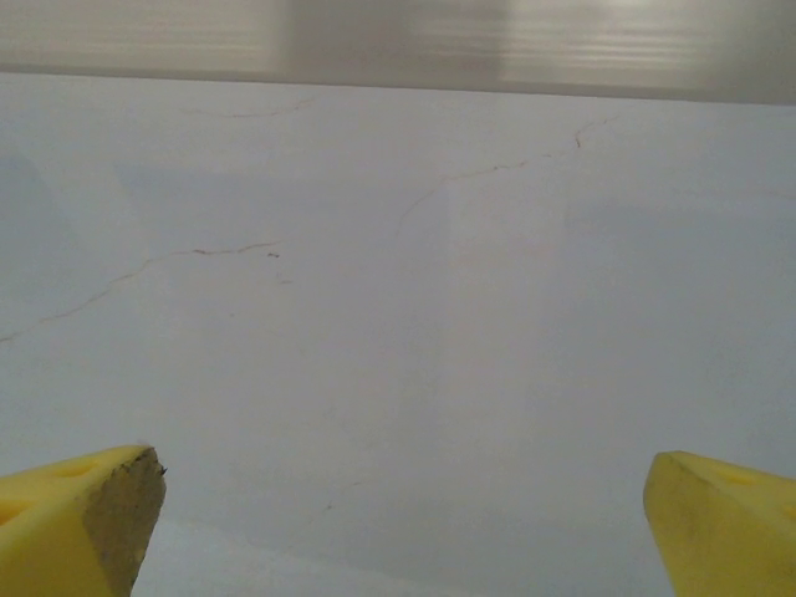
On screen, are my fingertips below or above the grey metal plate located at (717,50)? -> below
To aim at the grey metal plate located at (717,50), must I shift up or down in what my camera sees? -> up
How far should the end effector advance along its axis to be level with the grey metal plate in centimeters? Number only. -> 35.5
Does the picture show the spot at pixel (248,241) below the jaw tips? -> no
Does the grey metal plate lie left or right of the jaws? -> right
